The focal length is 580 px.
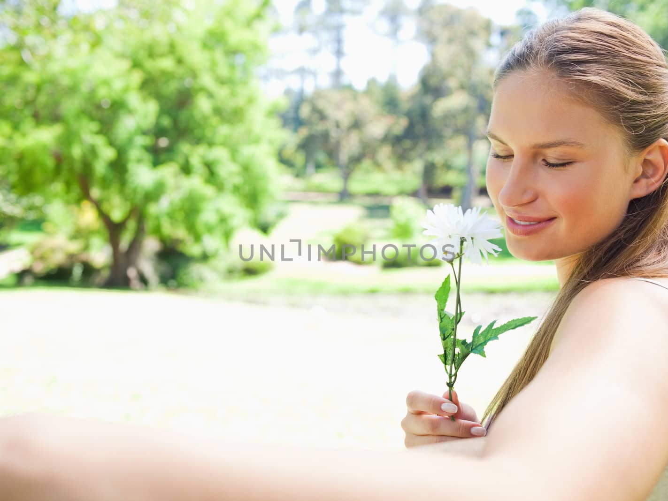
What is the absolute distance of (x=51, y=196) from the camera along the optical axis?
10.6 m

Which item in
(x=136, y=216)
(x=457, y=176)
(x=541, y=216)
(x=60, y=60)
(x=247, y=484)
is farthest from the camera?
(x=457, y=176)

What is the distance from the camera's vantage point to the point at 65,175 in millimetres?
10497

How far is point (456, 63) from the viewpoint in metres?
20.7

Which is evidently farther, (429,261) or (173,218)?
(429,261)

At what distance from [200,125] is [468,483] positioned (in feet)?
38.3

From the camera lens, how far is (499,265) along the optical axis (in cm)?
1485

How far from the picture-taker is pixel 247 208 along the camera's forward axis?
1217 cm

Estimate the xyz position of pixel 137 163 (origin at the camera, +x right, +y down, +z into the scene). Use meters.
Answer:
(-3.61, -1.60, 10.66)

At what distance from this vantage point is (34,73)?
9.65 metres

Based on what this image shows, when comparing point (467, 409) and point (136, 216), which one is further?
point (136, 216)

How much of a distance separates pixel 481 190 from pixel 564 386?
26.2 meters

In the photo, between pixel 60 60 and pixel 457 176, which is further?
pixel 457 176

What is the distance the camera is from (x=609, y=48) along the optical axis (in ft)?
2.27

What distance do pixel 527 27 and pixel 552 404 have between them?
2.37 feet

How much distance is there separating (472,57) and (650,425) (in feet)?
71.6

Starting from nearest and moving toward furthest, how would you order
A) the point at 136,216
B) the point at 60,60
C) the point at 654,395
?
the point at 654,395, the point at 60,60, the point at 136,216

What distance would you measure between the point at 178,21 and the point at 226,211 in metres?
3.70

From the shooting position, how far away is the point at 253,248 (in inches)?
584

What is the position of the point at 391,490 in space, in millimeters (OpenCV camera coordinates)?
(34, 141, 339)

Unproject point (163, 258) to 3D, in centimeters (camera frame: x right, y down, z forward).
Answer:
(-369, 18, 1258)

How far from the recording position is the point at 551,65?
67 centimetres

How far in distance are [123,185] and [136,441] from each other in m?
11.2
